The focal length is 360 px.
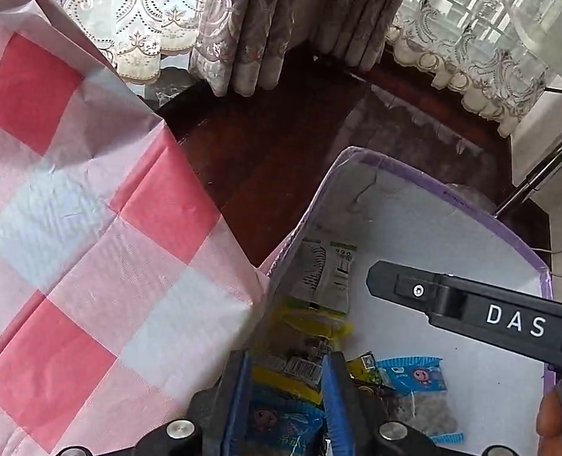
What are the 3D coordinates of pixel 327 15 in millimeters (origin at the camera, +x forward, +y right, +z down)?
(1308, 188, -888)

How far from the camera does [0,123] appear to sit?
160mm

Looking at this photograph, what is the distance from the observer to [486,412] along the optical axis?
0.924ft

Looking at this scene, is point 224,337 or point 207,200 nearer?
point 224,337

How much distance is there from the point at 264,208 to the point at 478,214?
76.1cm

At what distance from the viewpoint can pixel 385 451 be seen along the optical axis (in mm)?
66

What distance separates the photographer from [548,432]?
4.22 inches

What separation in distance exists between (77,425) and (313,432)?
17.7cm

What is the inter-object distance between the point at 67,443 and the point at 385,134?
4.911 ft

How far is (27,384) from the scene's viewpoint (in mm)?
121

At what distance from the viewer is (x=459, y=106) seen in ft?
4.912

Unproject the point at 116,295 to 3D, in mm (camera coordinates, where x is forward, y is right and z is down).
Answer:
(156, -77, 30)

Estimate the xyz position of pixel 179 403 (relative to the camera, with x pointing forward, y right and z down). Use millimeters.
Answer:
(137, -44, 74)

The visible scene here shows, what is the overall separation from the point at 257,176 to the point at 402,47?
95.8 cm

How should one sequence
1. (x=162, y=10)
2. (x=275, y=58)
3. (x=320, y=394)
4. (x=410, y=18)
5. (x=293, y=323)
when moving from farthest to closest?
(x=410, y=18), (x=275, y=58), (x=162, y=10), (x=293, y=323), (x=320, y=394)

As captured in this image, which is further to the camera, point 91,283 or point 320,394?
point 320,394

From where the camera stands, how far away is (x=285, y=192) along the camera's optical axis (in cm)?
108.7

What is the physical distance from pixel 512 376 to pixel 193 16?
1.179m

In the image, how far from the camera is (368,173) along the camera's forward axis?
31.8 cm

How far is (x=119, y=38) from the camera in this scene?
80.6 centimetres

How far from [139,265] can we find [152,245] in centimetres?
1.1

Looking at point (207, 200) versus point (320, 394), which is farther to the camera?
point (320, 394)

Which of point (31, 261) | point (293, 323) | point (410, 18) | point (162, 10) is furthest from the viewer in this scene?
point (410, 18)
